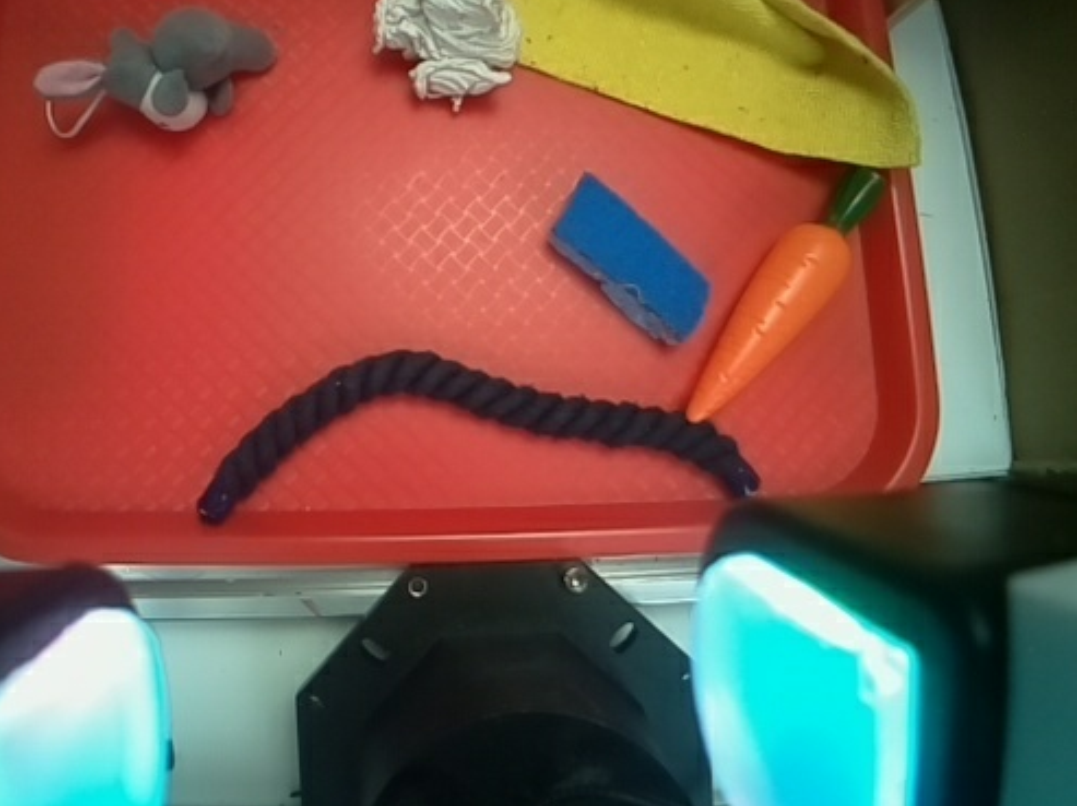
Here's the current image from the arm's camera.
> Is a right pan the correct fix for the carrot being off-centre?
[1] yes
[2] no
1
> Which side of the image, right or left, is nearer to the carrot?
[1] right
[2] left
1
